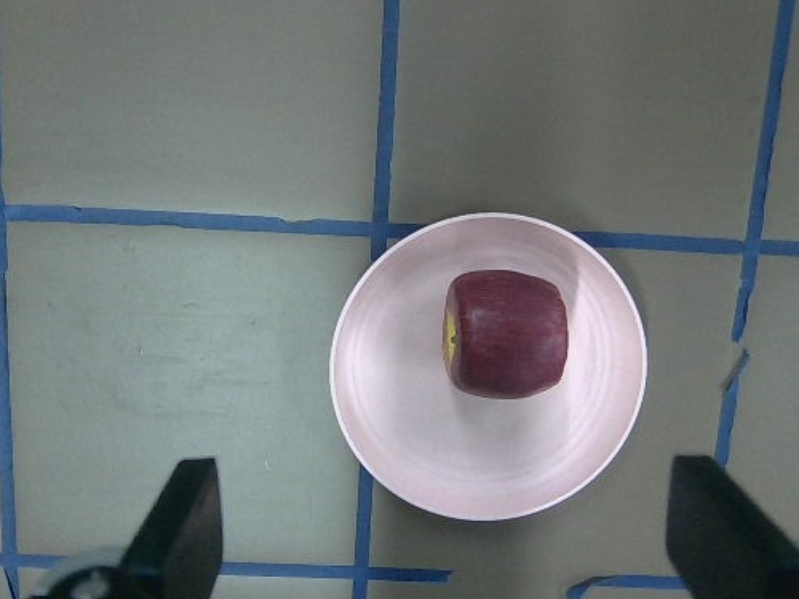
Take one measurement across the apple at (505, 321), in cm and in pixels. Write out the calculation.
True size ≈ 7.1 cm
Edge pixels: (505, 270), (505, 398)
Size in the image = 398 - 270 = 128 px
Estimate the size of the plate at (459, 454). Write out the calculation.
True size ≈ 19.5 cm
Edge pixels: (329, 366), (646, 366)
Size in the image = 646 - 329 = 317 px
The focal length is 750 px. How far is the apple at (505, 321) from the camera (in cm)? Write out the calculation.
Distance from the camera = focal length × true size / size in the image = 750 × 7.1 / 128 = 41.6 cm
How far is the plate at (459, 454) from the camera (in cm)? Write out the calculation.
Distance from the camera = focal length × true size / size in the image = 750 × 19.5 / 317 = 46.1 cm
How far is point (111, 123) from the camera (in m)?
0.451
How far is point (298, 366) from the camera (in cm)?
48.2
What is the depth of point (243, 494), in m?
0.498
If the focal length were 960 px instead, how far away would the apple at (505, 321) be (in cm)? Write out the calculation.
Distance from the camera = focal length × true size / size in the image = 960 × 7.1 / 128 = 53.2 cm
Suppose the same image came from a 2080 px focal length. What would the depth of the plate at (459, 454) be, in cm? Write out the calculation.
Distance from the camera = focal length × true size / size in the image = 2080 × 19.5 / 317 = 127.9 cm
